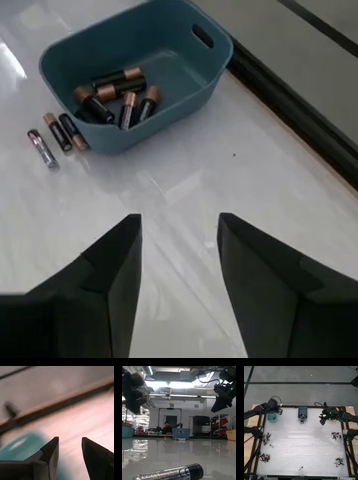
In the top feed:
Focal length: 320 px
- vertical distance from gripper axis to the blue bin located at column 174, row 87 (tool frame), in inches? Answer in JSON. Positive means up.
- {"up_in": 1.1}
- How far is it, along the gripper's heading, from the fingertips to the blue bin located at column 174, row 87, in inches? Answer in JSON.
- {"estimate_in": 9.7}
